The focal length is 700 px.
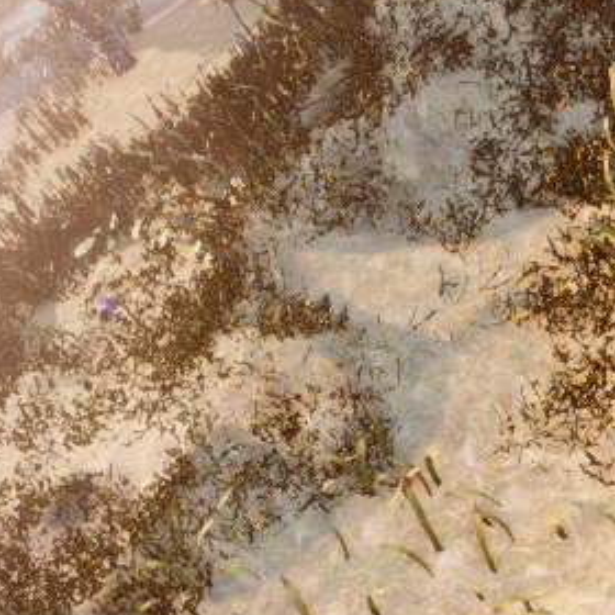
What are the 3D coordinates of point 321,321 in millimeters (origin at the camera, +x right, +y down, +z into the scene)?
(126, 242, 10097)

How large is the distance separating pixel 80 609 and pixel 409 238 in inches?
283

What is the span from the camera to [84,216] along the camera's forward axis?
17345mm

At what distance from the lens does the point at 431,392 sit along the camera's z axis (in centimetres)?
926

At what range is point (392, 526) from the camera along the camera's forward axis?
26.8 feet

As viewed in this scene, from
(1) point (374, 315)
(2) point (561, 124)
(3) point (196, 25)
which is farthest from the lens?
(3) point (196, 25)

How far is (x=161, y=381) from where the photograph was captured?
11068mm

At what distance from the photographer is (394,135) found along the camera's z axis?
11.8 metres

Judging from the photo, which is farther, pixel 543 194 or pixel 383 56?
pixel 383 56

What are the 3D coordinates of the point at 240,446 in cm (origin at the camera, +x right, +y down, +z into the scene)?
(-89, 181, 892)

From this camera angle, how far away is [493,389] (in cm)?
905

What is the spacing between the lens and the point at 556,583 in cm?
715

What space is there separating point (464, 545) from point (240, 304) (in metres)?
5.08

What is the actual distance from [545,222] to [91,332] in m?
8.28

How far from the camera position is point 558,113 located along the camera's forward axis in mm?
11780

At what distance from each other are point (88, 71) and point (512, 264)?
17884 millimetres

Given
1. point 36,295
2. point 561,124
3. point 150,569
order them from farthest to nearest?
point 36,295, point 561,124, point 150,569

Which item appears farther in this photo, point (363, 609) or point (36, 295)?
point (36, 295)

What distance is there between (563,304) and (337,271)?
338 centimetres

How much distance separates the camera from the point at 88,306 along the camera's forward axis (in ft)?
48.6

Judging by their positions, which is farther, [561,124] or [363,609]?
[561,124]

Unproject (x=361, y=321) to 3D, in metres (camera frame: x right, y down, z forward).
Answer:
(0.68, 0.25, 10.43)

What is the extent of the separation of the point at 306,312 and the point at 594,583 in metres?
4.71
